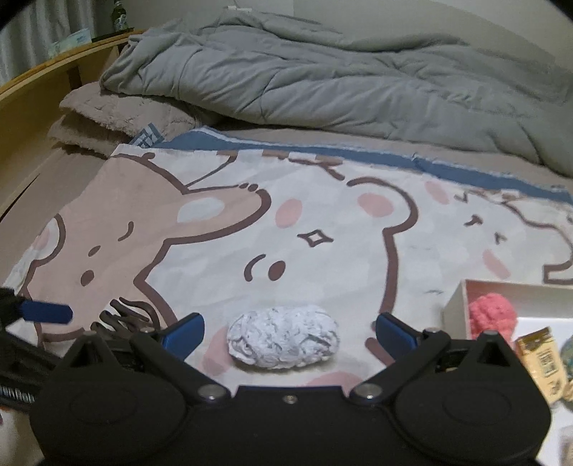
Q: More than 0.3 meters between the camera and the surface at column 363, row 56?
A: yep
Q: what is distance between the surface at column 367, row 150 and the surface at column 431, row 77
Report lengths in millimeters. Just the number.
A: 399
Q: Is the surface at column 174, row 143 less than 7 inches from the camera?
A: nope
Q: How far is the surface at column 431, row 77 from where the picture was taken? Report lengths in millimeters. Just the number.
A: 538
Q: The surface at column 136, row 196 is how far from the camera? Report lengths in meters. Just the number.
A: 0.354
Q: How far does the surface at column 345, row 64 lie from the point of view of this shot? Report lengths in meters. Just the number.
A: 0.538
